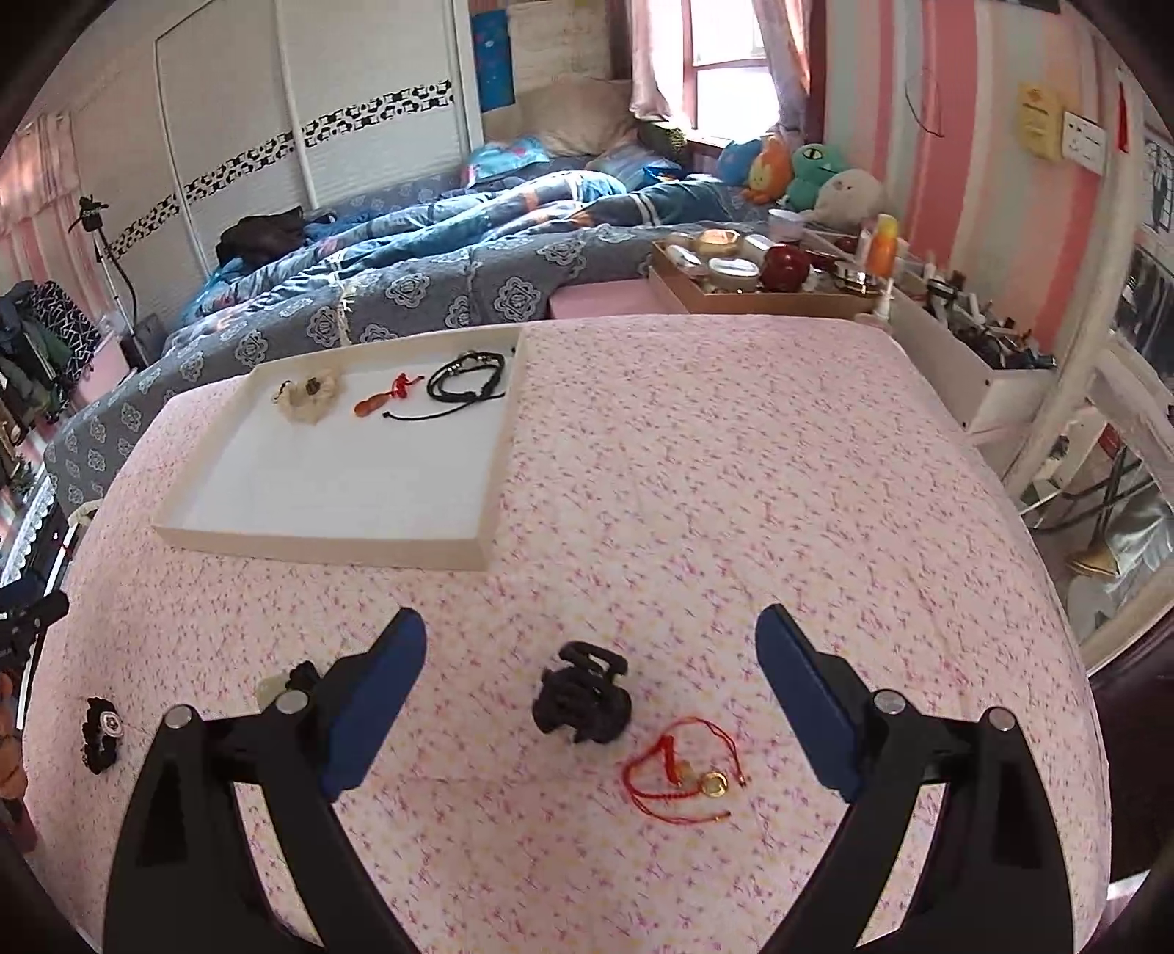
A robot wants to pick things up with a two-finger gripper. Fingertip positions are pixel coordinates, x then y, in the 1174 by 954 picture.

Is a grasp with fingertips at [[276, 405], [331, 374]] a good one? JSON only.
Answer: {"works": false, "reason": "blocked"}

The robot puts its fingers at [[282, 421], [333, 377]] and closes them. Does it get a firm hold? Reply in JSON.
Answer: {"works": true}

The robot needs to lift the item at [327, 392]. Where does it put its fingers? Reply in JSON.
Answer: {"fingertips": [[279, 412], [349, 380]]}

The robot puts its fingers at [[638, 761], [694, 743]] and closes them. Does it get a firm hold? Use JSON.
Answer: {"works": true}

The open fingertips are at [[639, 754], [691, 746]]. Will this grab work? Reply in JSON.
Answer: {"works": true}

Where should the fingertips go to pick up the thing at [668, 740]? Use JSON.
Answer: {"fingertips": [[638, 765], [696, 753]]}

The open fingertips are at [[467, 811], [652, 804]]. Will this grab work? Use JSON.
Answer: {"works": false, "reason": "misses"}

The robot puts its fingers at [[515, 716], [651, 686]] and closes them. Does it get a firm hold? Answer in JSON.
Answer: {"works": true}

